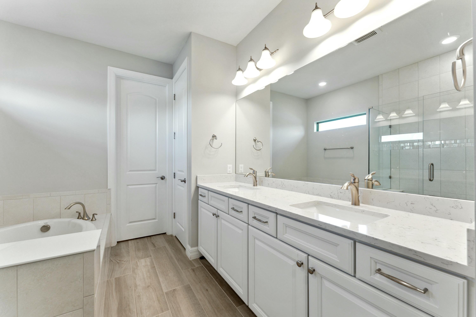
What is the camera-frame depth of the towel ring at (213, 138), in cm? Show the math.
Edges: (211, 135), (221, 146)
True size across the view ≈ 18.8 cm
Apparent size = sqrt((221 - 211)^2 + (146 - 135)^2) = 15 px
Focal length ≈ 180 px
Distance from the camera = focal length * true size / apparent size = 180 * 18.8 / 15 = 225.6 cm
